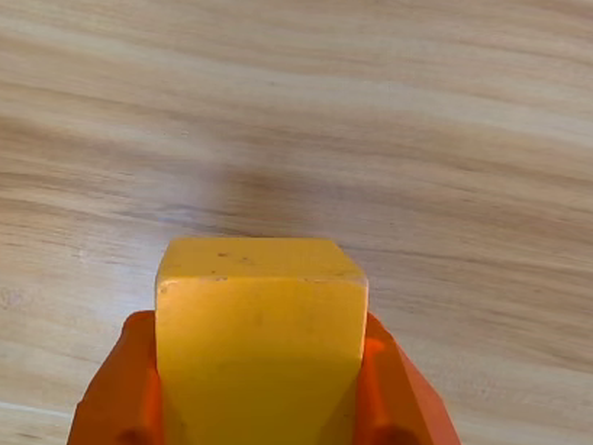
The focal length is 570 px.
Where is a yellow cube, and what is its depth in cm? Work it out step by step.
Position in the image: (261, 316)
Edge pixels: (157, 344), (361, 347)
Size in the image = sqrt((361 - 157)^2 + (347 - 344)^2) = 204 px
Actual size ≈ 4.2 cm
Depth = focal length * actual size / size in the image = 570 * 4.2 / 204 = 11.7 cm
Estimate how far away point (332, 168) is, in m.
0.23
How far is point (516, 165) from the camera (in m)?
0.23
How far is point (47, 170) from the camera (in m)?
0.23
